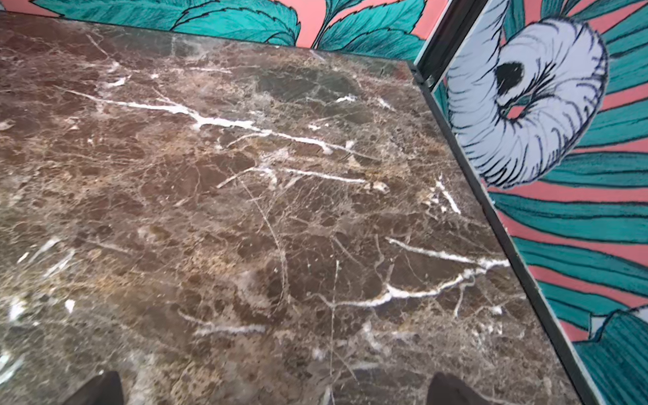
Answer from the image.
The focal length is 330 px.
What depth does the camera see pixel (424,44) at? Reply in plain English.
Somewhere near 53.0 centimeters.
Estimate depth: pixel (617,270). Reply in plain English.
Looks like 32.8 centimeters.
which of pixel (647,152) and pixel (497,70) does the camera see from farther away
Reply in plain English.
It would be pixel (497,70).
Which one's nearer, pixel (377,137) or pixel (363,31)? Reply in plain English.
Pixel (377,137), it seems.
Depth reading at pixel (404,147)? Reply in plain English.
38.4 centimeters.
